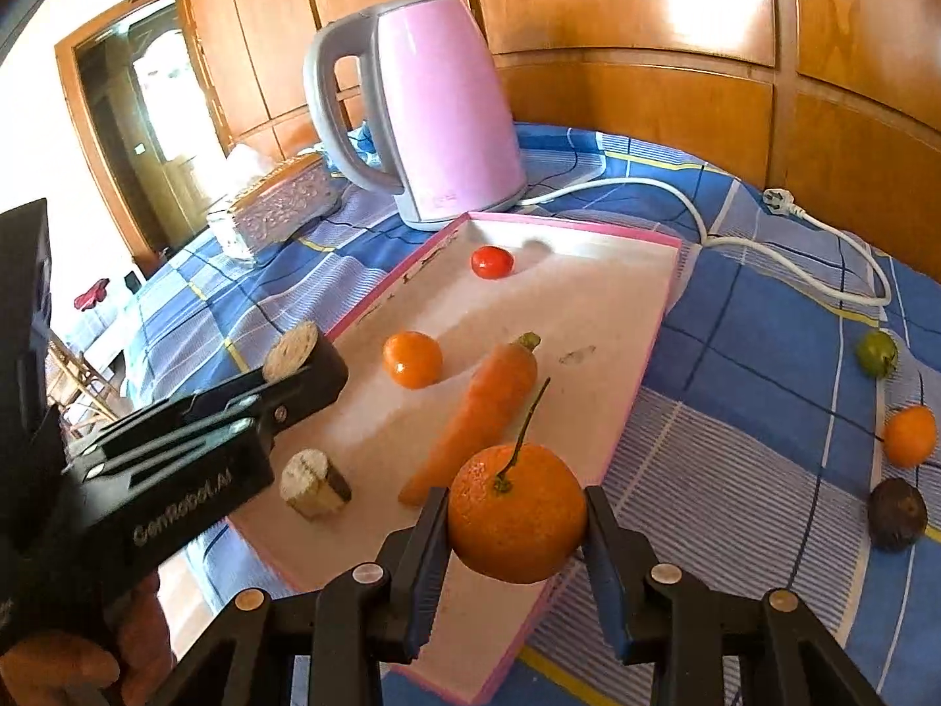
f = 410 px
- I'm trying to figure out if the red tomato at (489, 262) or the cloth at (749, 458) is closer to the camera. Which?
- the cloth
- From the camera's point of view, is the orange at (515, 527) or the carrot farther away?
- the carrot
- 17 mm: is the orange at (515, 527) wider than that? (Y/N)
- Y
